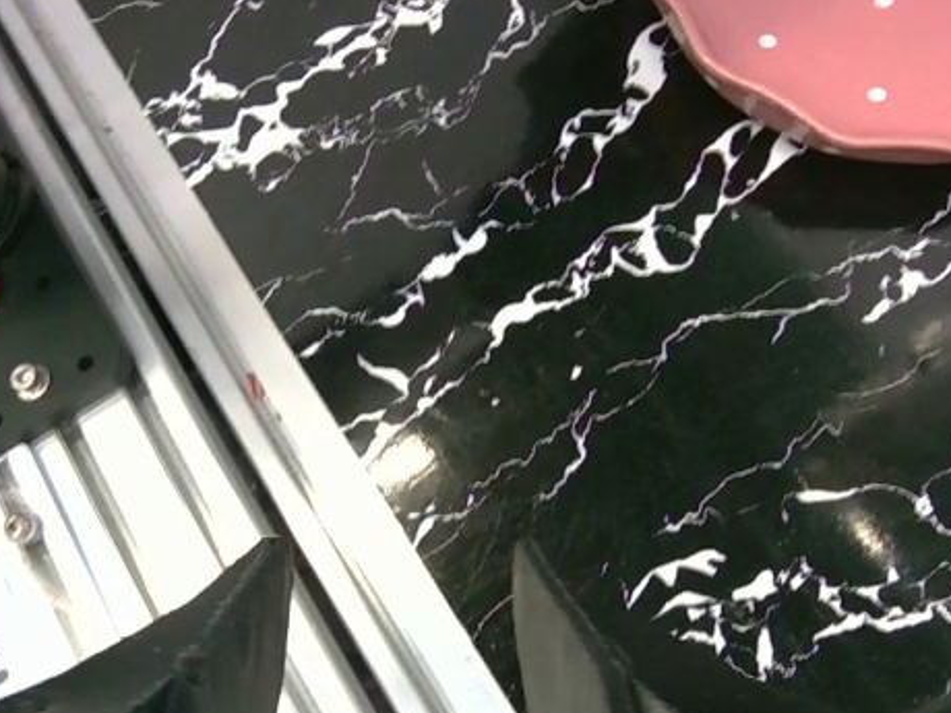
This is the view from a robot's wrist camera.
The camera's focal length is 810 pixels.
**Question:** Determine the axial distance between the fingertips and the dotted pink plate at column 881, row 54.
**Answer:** Roughly 0.217 metres.

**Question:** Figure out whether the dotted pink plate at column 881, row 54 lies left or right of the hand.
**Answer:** Right.

